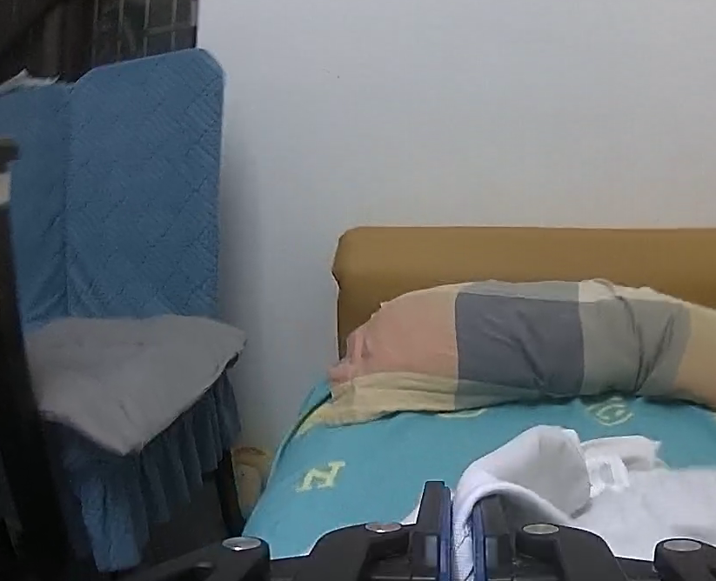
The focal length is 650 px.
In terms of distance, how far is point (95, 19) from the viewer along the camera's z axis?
1.445 meters

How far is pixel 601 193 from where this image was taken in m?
1.161

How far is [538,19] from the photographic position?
113.0cm

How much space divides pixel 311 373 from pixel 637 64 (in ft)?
2.948

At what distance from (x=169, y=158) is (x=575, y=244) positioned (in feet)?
2.426

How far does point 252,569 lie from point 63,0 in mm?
1712

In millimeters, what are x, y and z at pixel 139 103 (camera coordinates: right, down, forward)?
(-413, -349, 1125)

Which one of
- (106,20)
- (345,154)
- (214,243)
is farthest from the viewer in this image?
(106,20)

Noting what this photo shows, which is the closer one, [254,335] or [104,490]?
[104,490]

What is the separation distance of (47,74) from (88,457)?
1.088m

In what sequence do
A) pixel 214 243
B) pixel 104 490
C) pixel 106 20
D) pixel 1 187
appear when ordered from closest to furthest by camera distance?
pixel 1 187
pixel 104 490
pixel 214 243
pixel 106 20

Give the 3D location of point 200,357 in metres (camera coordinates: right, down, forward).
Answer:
(-0.249, 0.102, 0.993)

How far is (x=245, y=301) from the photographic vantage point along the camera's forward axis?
134.0cm

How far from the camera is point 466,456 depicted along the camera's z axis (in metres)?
0.659

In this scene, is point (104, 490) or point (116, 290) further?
point (116, 290)

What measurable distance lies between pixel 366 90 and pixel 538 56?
0.334 meters

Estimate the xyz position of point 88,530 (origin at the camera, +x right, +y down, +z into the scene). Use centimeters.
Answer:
(-39.1, 32.3, 81.2)

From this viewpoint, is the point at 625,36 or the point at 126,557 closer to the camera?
the point at 126,557

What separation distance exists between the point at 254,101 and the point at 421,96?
0.338 meters

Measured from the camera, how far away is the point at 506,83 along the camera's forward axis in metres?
1.163

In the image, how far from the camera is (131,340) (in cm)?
100.9

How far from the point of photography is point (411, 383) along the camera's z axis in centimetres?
77.8

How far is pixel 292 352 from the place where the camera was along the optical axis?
133.4 cm
